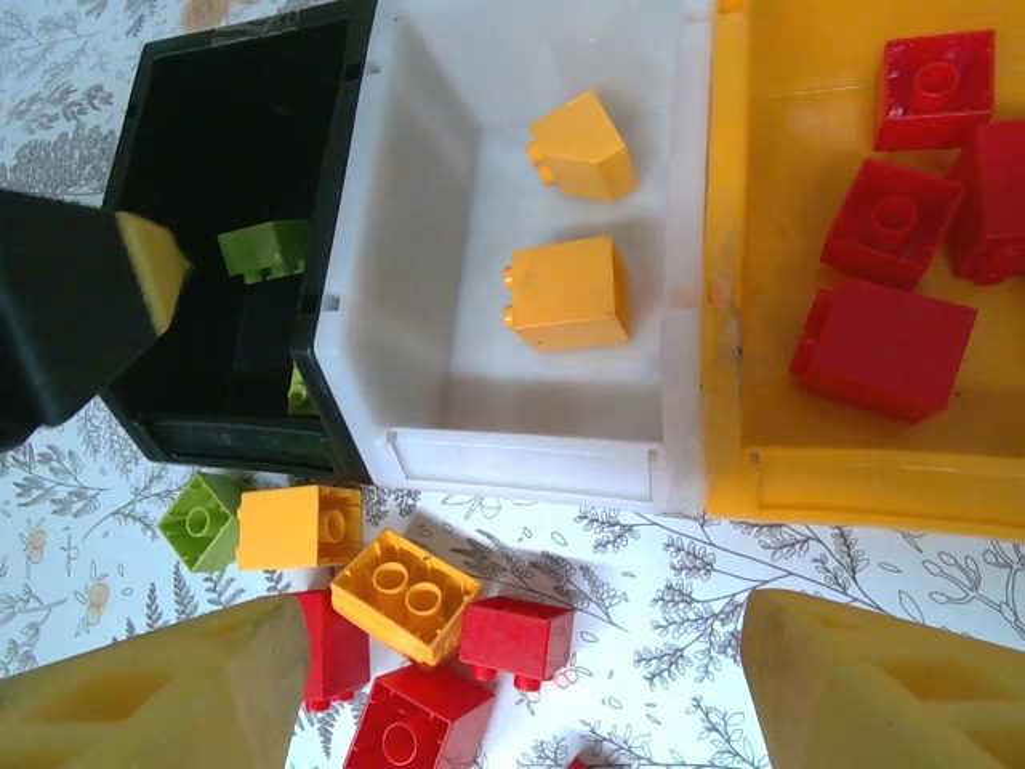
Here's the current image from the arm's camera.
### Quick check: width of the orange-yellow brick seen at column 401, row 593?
~3.6 centimetres

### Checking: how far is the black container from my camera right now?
~30.4 centimetres

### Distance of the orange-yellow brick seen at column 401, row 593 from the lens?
~23.0 centimetres

